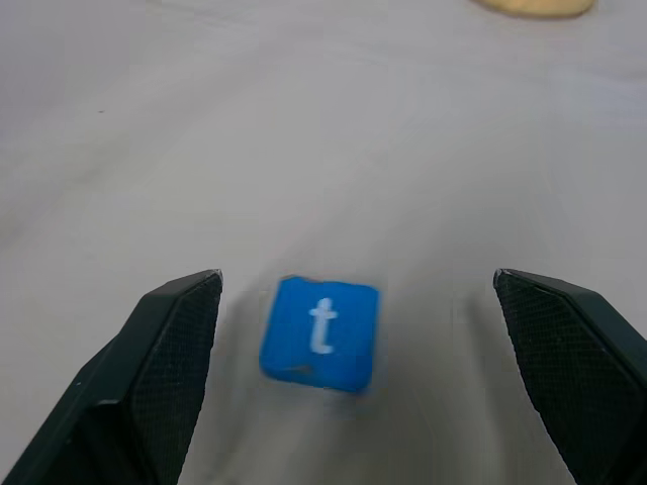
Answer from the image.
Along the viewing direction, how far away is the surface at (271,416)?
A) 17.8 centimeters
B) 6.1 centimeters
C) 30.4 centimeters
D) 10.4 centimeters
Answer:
D
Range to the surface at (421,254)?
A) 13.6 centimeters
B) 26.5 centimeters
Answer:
A
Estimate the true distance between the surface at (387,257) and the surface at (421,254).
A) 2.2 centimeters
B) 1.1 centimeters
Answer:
B
